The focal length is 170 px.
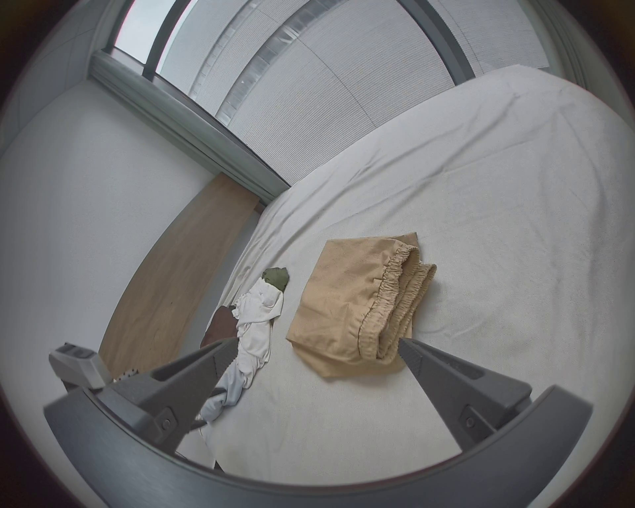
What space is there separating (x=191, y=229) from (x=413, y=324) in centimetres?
117.3

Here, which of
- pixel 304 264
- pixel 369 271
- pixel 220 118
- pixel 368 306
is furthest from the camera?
pixel 220 118

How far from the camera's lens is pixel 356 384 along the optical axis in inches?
8.30

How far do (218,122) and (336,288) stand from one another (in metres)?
1.42

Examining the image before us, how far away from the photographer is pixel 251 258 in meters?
0.84

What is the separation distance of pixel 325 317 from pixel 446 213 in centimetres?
27.1

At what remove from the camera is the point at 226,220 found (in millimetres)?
1092

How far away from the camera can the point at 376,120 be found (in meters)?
0.81

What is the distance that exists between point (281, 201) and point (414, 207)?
93.6 cm

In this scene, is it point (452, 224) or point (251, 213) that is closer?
point (452, 224)

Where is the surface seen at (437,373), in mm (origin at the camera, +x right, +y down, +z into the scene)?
(51, 51, 54)

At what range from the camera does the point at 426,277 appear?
0.20 meters

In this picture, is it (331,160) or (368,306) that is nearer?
(368,306)

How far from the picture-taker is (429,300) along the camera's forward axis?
206mm

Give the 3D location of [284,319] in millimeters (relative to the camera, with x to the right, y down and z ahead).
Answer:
(-80, 162, 410)

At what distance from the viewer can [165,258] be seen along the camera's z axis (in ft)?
2.50

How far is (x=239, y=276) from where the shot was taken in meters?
0.83

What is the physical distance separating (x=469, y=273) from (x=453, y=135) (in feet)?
1.31

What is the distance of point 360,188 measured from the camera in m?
0.49

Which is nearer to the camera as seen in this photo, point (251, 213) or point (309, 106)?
point (309, 106)

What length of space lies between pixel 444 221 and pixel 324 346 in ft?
0.92

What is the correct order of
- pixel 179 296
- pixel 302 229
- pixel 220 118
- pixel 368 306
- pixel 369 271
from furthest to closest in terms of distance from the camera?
pixel 220 118 → pixel 179 296 → pixel 302 229 → pixel 369 271 → pixel 368 306

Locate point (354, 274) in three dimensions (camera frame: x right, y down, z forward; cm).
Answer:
(6.9, 3.5, 30.5)
